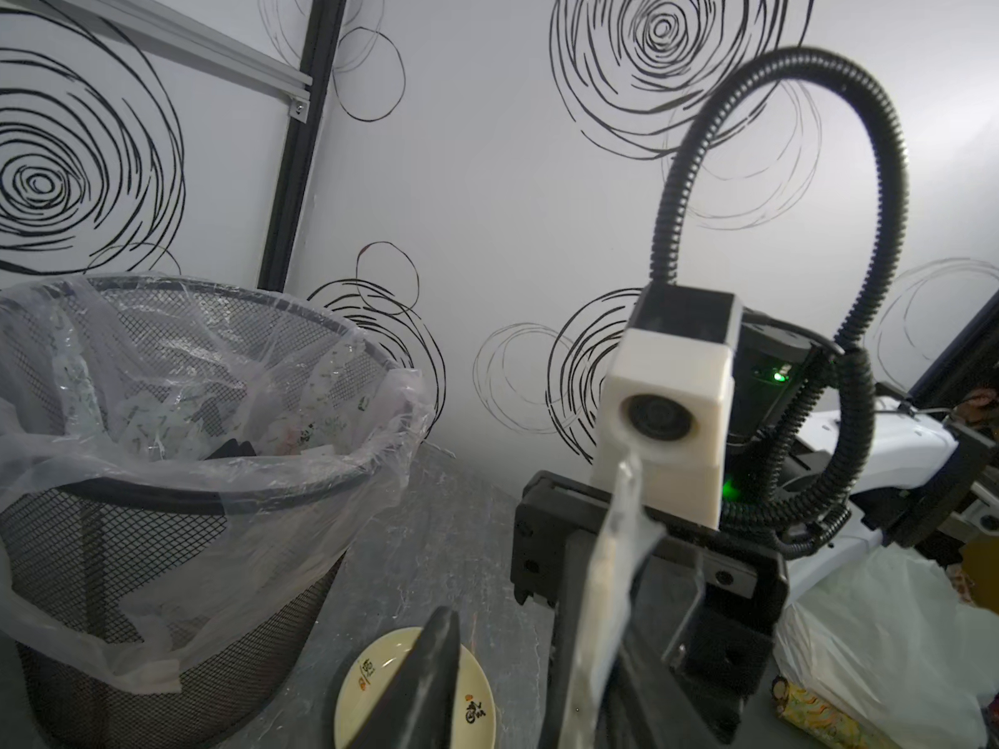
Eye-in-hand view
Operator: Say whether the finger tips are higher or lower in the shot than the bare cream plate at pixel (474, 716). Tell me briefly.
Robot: The finger tips are higher in the shot.
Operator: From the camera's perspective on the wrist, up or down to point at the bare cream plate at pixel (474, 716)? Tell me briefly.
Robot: It's down.
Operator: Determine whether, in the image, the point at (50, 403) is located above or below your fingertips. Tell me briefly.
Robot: In the image, the point at (50, 403) is above the fingertips.
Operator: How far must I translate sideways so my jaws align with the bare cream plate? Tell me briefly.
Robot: Something like 5 cm to the left.
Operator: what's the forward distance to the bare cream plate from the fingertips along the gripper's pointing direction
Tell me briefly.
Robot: Something like 17 cm.
